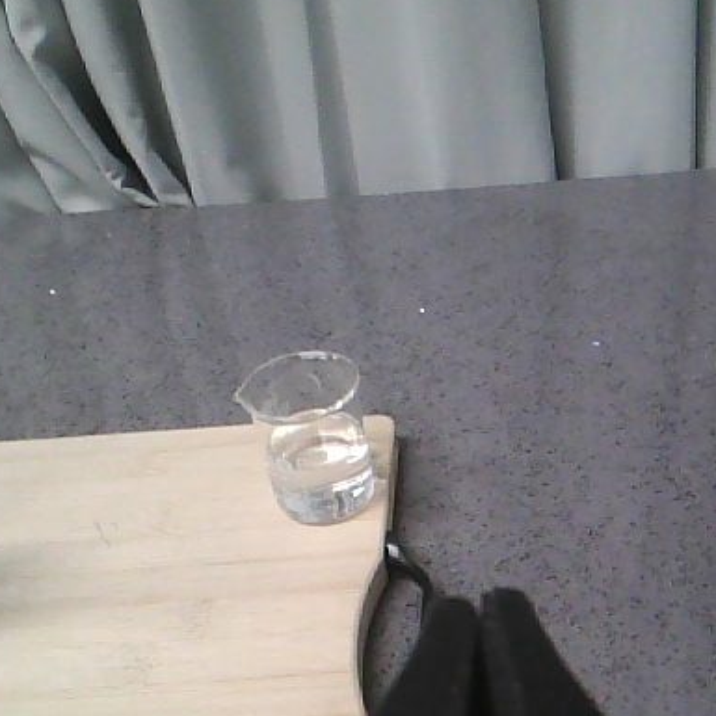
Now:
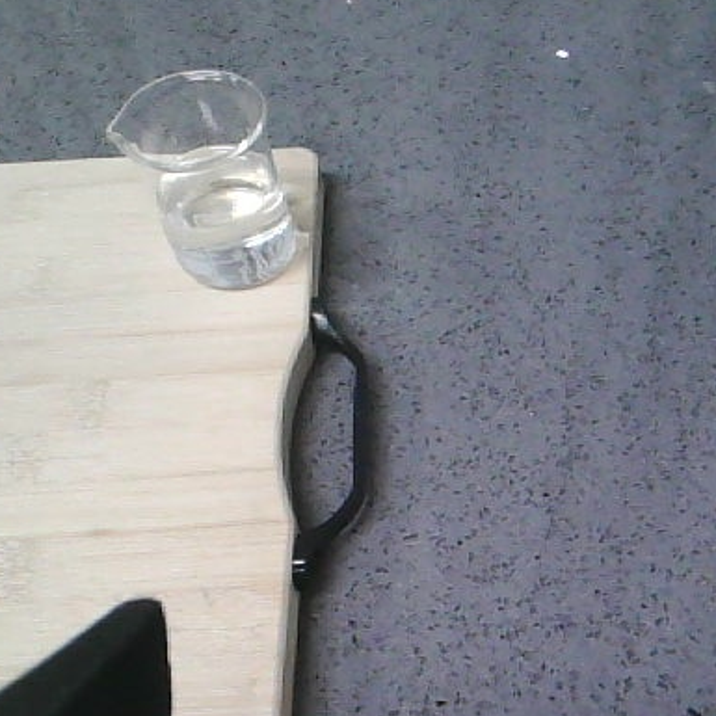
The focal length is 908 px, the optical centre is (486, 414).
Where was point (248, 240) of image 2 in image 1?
[336, 485]
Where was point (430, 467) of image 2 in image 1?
hidden
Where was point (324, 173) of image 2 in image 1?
[398, 436]
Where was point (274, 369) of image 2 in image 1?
[353, 588]
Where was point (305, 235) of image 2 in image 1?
[383, 481]
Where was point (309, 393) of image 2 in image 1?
[381, 612]
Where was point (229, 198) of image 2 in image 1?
[324, 450]
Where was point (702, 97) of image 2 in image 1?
[715, 373]
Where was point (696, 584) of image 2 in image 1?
out of view
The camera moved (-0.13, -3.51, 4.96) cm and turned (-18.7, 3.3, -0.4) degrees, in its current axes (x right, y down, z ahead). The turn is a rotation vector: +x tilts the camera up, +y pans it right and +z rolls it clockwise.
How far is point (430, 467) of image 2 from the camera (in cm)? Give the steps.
Match in image 1: hidden, so can't triangulate
Depth ≈ 31.1 cm
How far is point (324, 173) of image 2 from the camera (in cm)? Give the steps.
Match in image 1: (398, 436)
Lens distortion: small
Corrected for the turn = (398, 436) rotated by (18.7, -3.3, 0.4) degrees = (340, 129)
Shift in y = 129 - 173 = -44 px
Pixels from centre = 129 - 414 = -285 px
Depth = (focal length · move down - pixels from centre · move ahead) / shift = (908 · (-3.51) - (-285) · 4.96) / (-44) = (-3187.08 - (-1413.6)) / (-44) = -1773.48 / (-44) = 40.3 cm
